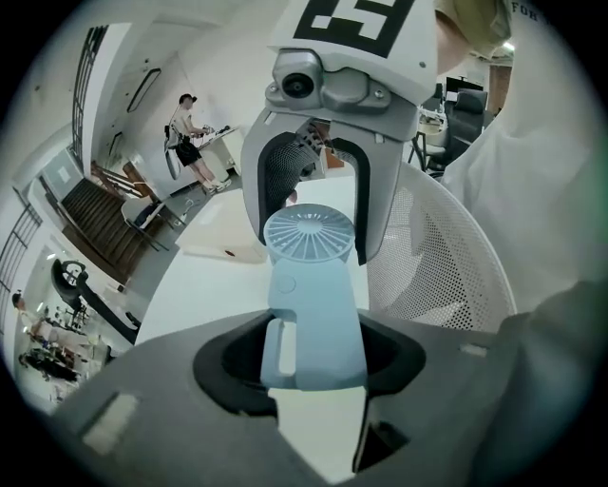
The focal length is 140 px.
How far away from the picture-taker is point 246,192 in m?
0.112

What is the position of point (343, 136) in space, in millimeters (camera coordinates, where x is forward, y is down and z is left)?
(80, -66, -23)

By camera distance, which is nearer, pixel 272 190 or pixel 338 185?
pixel 272 190

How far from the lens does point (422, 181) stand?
18.0 cm

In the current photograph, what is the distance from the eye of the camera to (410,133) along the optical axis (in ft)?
0.220

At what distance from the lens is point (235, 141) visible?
1773 mm

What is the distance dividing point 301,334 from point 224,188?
2619 millimetres

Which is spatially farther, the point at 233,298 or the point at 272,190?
the point at 233,298

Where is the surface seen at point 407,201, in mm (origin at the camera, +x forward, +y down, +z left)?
(219, -66, -177)

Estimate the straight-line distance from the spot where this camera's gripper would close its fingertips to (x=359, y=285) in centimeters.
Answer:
13.3

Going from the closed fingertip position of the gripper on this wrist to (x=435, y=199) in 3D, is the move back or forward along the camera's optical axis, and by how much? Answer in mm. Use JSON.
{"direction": "forward", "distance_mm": 46}

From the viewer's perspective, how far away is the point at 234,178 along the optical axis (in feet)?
7.477

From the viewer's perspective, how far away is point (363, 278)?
0.222 meters

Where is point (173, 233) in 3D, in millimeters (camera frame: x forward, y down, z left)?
(1689, -77, 2012)

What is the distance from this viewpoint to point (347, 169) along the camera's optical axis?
2.087 metres

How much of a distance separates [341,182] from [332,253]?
433mm

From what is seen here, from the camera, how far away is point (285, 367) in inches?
6.57

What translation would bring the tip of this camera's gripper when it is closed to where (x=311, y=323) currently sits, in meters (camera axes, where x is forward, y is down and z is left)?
(-0.031, -0.002, 0.006)

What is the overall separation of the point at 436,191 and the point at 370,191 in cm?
15.7

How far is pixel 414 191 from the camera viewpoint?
0.199m

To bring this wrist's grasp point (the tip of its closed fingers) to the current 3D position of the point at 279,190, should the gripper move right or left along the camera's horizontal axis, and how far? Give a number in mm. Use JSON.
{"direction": "left", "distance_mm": 33}

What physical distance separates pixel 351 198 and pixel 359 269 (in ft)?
0.772

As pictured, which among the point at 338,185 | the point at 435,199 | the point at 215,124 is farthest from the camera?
the point at 215,124

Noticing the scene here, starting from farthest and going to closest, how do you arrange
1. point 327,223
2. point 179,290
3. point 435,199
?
point 179,290 → point 435,199 → point 327,223

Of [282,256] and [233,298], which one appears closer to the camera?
[282,256]

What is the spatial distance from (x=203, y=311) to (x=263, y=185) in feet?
1.027
